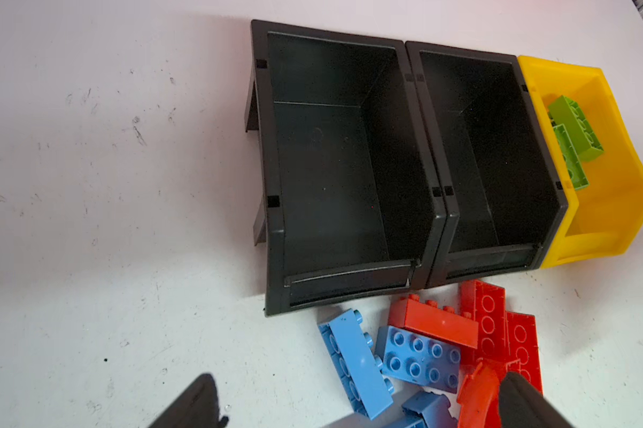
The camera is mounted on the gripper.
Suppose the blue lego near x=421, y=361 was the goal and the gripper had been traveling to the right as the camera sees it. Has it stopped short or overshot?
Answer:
Stopped short.
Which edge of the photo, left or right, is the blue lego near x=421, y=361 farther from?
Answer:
Left.
